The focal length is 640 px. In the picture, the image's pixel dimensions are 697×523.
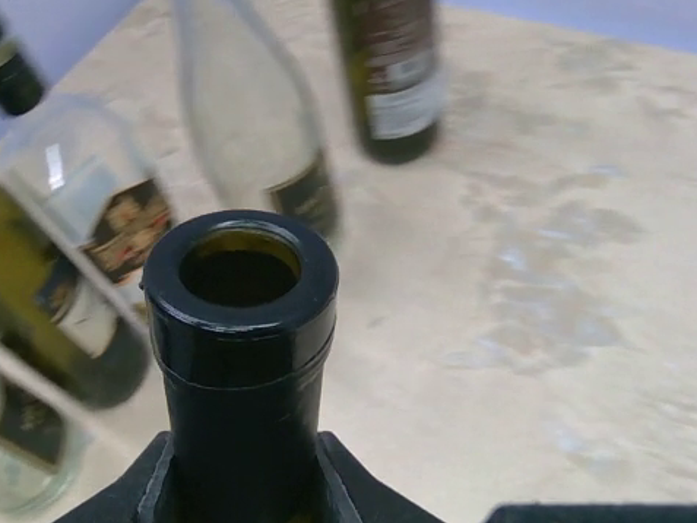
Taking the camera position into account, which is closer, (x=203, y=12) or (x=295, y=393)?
(x=295, y=393)

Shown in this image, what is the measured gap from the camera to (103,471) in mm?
432

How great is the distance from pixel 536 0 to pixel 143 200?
1.379 ft

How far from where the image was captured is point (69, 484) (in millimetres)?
428

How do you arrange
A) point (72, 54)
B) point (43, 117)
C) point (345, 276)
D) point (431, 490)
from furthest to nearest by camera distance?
point (72, 54)
point (345, 276)
point (431, 490)
point (43, 117)

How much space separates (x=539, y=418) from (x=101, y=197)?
0.298 meters

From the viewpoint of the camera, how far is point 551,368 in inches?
16.93

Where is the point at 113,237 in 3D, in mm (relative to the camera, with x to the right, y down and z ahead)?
(-140, -15, 362)

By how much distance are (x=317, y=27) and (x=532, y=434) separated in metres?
0.453

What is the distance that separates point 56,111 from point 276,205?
149 millimetres

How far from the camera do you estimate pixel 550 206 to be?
498mm

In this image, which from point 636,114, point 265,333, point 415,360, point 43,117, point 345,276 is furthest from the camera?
point 636,114

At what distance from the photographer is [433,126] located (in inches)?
20.50

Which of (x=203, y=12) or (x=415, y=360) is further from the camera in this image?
(x=415, y=360)

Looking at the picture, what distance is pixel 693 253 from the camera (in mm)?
461

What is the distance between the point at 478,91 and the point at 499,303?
209mm

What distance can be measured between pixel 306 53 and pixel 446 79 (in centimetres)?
14.6

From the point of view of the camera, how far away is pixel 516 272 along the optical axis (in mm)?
472

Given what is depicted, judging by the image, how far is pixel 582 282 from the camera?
0.460m

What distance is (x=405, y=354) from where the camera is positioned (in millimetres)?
449

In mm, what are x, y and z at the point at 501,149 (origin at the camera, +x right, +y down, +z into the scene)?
(120, -89, 535)

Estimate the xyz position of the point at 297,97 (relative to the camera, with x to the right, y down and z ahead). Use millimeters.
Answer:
(-32, -100, 388)
